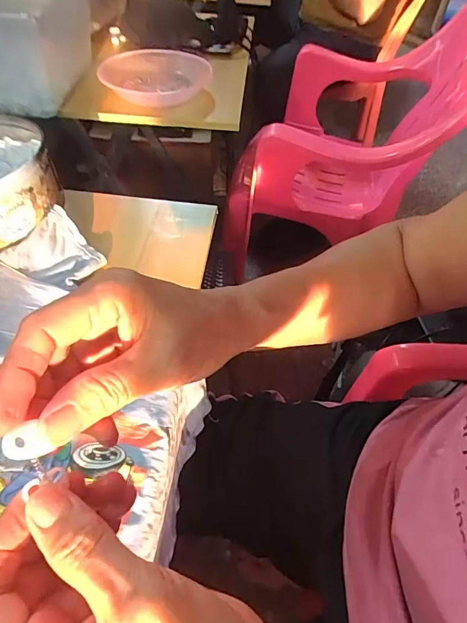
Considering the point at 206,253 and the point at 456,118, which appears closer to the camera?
the point at 206,253

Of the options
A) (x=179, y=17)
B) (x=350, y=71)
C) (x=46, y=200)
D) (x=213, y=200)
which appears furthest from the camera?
(x=213, y=200)

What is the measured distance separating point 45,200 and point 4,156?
0.092 meters

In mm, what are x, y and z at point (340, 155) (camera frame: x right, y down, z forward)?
(190, -277, 732)

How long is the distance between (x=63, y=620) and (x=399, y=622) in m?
0.242

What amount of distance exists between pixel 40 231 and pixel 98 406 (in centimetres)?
33.3

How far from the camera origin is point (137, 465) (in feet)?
1.018

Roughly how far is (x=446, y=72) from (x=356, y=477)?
85.6cm

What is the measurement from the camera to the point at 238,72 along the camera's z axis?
85.3cm

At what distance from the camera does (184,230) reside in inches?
20.17

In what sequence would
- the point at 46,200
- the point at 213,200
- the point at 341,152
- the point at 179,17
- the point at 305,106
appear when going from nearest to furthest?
the point at 46,200
the point at 341,152
the point at 179,17
the point at 305,106
the point at 213,200

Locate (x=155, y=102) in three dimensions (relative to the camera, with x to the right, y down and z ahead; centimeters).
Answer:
(-13.0, -34.6, 68.1)

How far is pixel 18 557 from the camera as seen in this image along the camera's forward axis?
0.544ft

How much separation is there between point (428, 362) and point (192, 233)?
0.310 m

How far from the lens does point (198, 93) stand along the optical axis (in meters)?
0.690

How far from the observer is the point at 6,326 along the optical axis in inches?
15.28

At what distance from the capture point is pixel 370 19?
3.746 feet

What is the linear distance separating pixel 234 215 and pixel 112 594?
955mm

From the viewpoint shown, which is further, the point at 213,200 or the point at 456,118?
the point at 213,200

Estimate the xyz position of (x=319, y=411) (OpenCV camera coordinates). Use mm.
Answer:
(104, 122, 502)

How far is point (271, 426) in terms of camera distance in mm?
479

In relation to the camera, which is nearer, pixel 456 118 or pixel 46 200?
pixel 46 200

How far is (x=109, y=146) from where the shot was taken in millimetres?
1217
